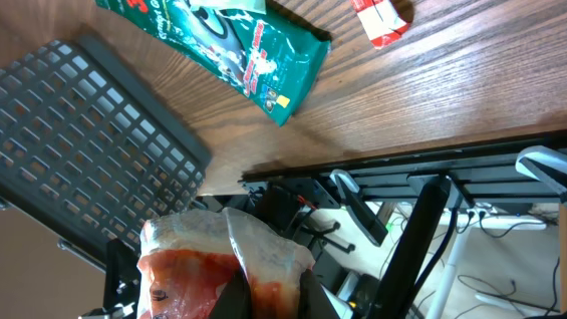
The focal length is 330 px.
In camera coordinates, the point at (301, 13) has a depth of 277 mm.
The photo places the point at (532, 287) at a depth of 1735 mm.
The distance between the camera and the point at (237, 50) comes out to 334 mm.
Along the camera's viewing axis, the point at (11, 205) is 422 mm out.
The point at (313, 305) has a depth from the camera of 69 mm.
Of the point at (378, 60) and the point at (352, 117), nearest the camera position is the point at (378, 60).
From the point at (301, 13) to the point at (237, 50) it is 86 mm.
